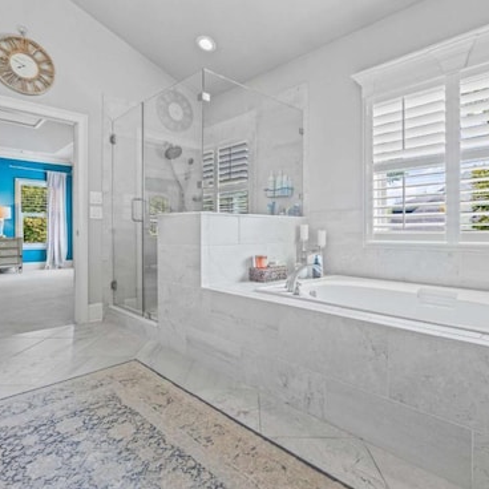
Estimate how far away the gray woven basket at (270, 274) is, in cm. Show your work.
Edges: (248, 276), (287, 271)
Physical size ≈ 27.4 cm
Apparent size = √((287 - 248)² + (276 - 271)²) = 39 px
Focal length ≈ 350 px
Depth = focal length · physical size / apparent size = 350 · 27.4 / 39 = 245.9 cm
